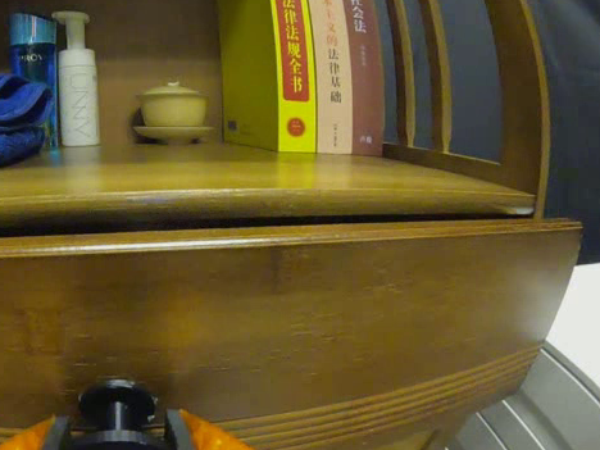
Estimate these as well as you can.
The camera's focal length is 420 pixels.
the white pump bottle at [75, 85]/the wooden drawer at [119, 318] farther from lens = white pump bottle
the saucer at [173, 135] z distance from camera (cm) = 42.9
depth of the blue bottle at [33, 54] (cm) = 35.8
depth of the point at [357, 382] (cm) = 17.2
